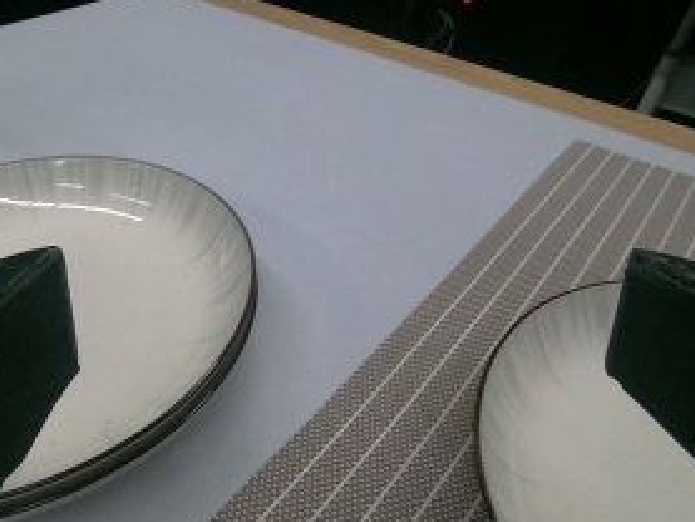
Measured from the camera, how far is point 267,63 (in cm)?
46.2

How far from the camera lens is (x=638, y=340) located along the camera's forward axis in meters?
0.09

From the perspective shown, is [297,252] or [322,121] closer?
[297,252]

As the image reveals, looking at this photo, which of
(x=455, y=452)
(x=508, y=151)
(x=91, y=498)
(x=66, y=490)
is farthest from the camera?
(x=508, y=151)

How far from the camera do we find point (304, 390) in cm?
21.6

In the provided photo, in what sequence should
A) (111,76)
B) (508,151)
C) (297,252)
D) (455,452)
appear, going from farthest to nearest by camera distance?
(111,76) > (508,151) > (297,252) > (455,452)

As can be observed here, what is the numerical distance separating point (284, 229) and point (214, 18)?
35.3 centimetres

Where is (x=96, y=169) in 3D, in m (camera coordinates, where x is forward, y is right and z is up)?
(0.257, -0.123, 0.045)

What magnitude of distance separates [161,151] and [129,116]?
57 mm

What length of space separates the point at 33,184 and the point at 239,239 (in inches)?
4.64

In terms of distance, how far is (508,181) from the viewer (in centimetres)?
34.5

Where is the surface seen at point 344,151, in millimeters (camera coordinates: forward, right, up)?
(357, -2, 71)

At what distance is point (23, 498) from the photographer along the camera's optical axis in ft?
0.45

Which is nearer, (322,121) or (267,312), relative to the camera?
(267,312)

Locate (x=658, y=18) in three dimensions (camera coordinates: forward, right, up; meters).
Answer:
(1.483, 0.804, 0.631)

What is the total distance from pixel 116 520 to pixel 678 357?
0.539ft

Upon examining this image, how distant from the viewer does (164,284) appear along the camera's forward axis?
235 mm

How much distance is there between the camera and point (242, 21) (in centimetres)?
53.6

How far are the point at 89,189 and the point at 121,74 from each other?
0.21 meters

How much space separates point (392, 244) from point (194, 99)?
0.21 m

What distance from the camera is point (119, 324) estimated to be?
223mm

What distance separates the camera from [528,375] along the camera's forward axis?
22.0 centimetres

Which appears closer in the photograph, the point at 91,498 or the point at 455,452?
the point at 91,498
